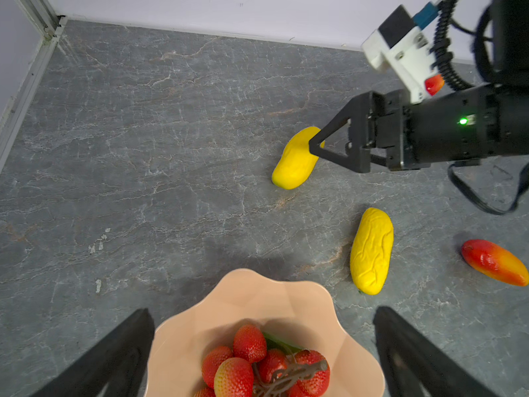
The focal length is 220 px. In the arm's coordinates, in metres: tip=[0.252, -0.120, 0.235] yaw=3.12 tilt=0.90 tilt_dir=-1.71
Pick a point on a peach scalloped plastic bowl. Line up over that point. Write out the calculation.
Peach scalloped plastic bowl: at (291, 309)
Going straight down, the gripper lands at: (232, 312)
Error right in the image ≈ 0.071 m
Error up in the image ≈ 0.002 m
Image right, in the arm's axes = (cos(yaw), sin(yaw)) = (cos(3.12), sin(3.12)) = (-1.000, 0.022)
Image up, in the arm's axes = (-sin(yaw), cos(yaw)) = (-0.022, -1.000)
Move = error right × image right + error up × image up = 0.071 × (-1.000, 0.022) + 0.002 × (-0.022, -1.000) = (-0.071, 0.000) m
Goal = tip + move = (0.252, -0.120) + (-0.071, 0.000) = (0.181, -0.120) m
Distance to move = √((-0.071)² + 0.000²) = 0.071 m
Already lined up (within 0.02 m)? 0.071 ≥ 0.02, so no
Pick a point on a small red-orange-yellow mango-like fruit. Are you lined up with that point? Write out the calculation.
Small red-orange-yellow mango-like fruit: at (491, 259)
Going straight down, the gripper lands at: (232, 312)
Error right in the image ≈ 0.370 m
Error up in the image ≈ 0.058 m
Image right, in the arm's axes = (cos(yaw), sin(yaw)) = (cos(3.12), sin(3.12)) = (-1.000, 0.022)
Image up, in the arm's axes = (-sin(yaw), cos(yaw)) = (-0.022, -1.000)
Move = error right × image right + error up × image up = 0.370 × (-1.000, 0.022) + 0.058 × (-0.022, -1.000) = (-0.371, -0.050) m
Goal = tip + move = (0.252, -0.120) + (-0.371, -0.050) = (-0.119, -0.170) m
Distance to move = √((-0.371)² + (-0.050)²) = 0.374 m
Lined up (within 0.02 m)? 0.374 ≥ 0.02, so no
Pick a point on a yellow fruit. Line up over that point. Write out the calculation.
Yellow fruit: at (372, 245)
Going straight down, the gripper lands at: (232, 312)
Error right in the image ≈ 0.189 m
Error up in the image ≈ 0.074 m
Image right, in the arm's axes = (cos(yaw), sin(yaw)) = (cos(3.12), sin(3.12)) = (-1.000, 0.022)
Image up, in the arm's axes = (-sin(yaw), cos(yaw)) = (-0.022, -1.000)
Move = error right × image right + error up × image up = 0.189 × (-1.000, 0.022) + 0.074 × (-0.022, -1.000) = (-0.191, -0.070) m
Goal = tip + move = (0.252, -0.120) + (-0.191, -0.070) = (0.061, -0.190) m
Distance to move = √((-0.191)² + (-0.070)²) = 0.203 m
Already lined up (within 0.02 m)? 0.203 ≥ 0.02, so no
